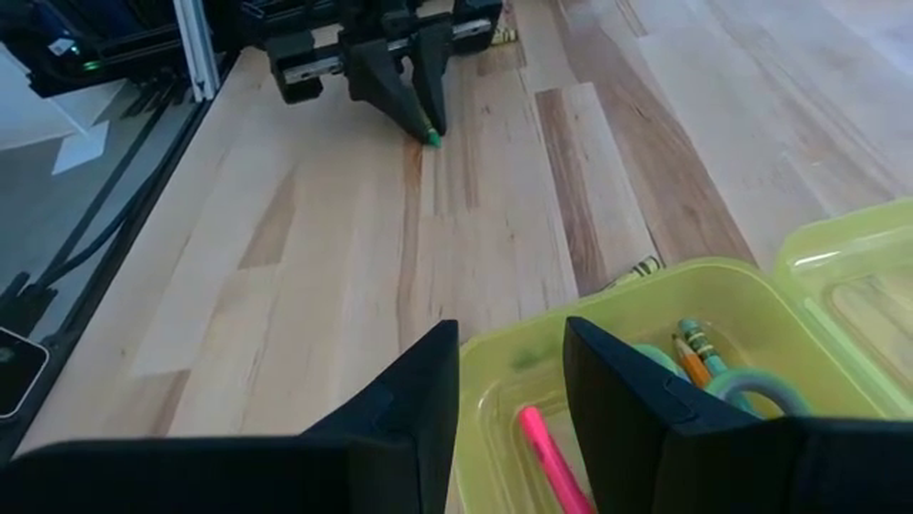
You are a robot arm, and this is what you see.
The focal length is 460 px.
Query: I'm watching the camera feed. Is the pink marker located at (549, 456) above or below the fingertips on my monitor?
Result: The pink marker located at (549, 456) appears below the fingertips in the 2D image.
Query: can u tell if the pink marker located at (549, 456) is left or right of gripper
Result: Pretty sure it's right.
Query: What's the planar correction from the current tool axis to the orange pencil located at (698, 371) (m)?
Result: It's 0.085 m to the right and 0.055 m down.
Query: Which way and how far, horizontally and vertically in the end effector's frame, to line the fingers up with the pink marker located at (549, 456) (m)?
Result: To center the pink marker located at (549, 456) on the tool axis, the gripper moves 0.023 m to the right and 0.080 m down.
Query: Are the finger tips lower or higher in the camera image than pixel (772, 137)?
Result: The finger tips are lower in the camera image.
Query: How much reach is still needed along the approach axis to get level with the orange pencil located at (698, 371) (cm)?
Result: Close to 6.5 cm.
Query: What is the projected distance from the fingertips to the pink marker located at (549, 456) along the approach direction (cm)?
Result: 4.6 cm ahead.
